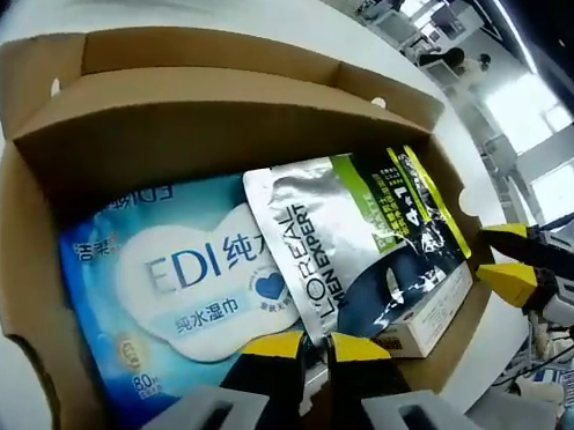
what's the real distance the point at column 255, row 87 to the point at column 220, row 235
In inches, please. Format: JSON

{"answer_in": 3.3}

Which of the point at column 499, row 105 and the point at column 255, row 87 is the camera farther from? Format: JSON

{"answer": "point at column 499, row 105"}

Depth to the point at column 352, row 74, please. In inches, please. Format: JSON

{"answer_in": 10.2}

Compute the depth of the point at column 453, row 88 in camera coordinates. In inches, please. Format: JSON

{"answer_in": 96.4}

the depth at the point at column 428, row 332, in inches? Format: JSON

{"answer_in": 4.7}

